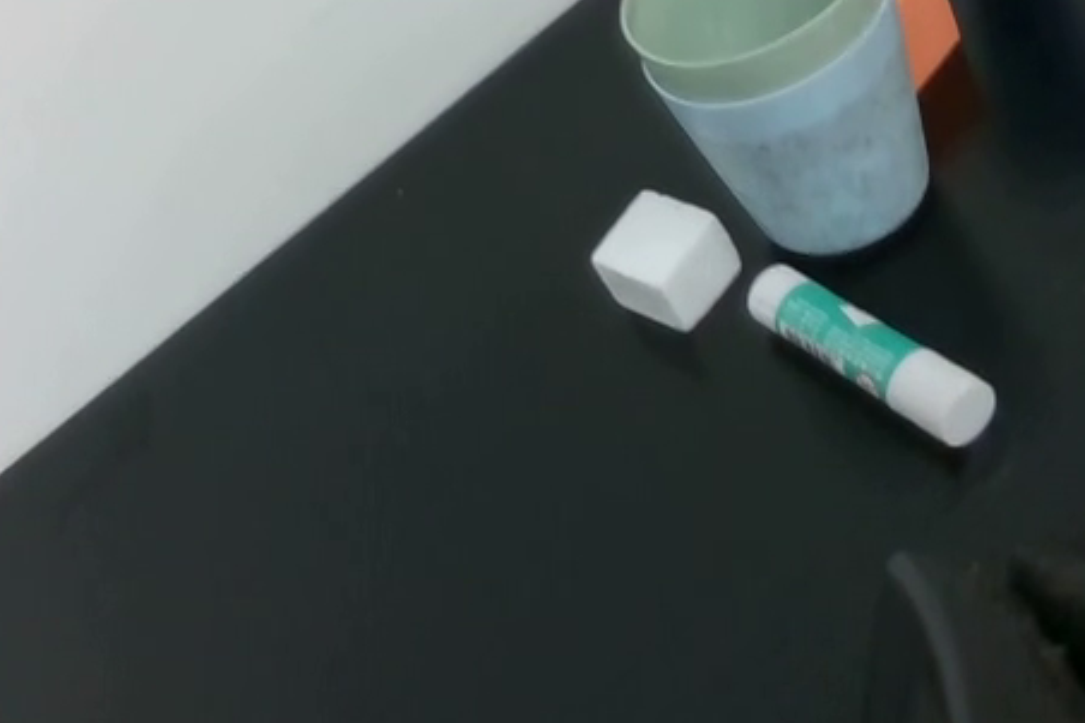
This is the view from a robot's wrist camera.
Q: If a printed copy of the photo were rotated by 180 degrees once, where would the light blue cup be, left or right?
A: left
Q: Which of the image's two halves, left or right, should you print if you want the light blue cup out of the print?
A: left
